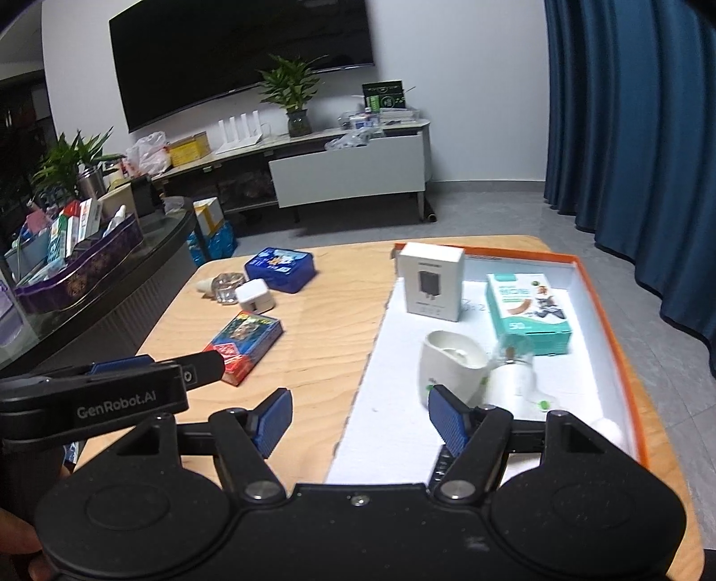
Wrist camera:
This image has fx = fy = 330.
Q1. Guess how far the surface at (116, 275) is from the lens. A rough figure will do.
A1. Maybe 0.4 meters.

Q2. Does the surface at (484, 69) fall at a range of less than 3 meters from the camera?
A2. yep

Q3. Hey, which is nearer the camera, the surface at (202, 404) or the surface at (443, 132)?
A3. Should be the surface at (202, 404).

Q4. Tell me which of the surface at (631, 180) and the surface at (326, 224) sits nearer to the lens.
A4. The surface at (631, 180), I think.

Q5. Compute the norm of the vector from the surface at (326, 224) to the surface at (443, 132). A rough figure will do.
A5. Approximately 0.8 meters.

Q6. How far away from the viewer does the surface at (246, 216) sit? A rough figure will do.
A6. 1.7 meters, roughly.

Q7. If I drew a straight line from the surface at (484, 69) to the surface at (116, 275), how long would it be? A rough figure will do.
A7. Looks like 1.8 meters.

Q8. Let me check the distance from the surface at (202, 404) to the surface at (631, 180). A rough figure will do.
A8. Somewhere around 1.5 meters.

